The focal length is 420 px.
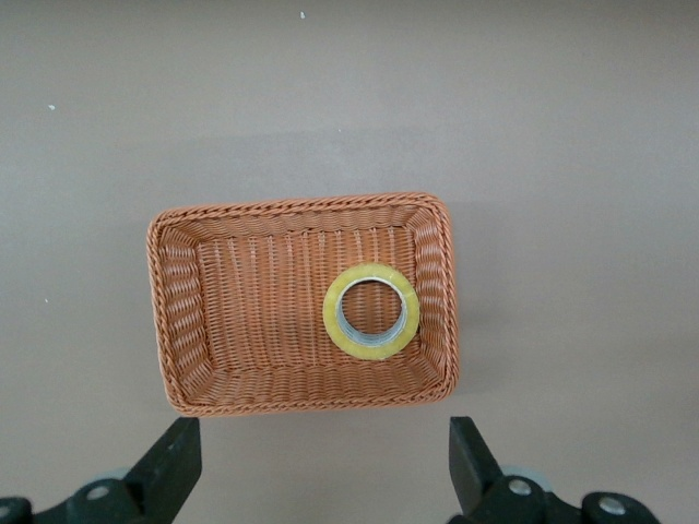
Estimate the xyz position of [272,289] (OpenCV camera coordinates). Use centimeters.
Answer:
(-10.2, 2.9, 53.7)

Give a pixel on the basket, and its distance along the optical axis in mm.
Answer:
(175, 317), 495 mm

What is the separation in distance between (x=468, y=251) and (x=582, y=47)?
0.285 metres

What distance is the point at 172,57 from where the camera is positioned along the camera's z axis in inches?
20.18

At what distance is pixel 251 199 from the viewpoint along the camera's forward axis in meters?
0.530

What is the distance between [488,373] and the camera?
55.3 centimetres

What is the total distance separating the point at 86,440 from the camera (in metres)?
0.559

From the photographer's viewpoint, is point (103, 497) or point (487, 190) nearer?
point (103, 497)

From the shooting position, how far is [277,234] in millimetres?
529

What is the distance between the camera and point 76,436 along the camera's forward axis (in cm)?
55.8

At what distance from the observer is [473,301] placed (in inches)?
21.43

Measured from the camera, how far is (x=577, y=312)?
546 millimetres

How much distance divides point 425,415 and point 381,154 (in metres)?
0.343

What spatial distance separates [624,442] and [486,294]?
0.915ft

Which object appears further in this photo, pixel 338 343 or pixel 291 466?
pixel 291 466

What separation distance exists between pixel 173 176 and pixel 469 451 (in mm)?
507

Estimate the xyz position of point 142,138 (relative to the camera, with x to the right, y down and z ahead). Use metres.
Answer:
(-0.261, -0.160, 0.522)

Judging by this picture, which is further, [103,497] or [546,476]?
[546,476]
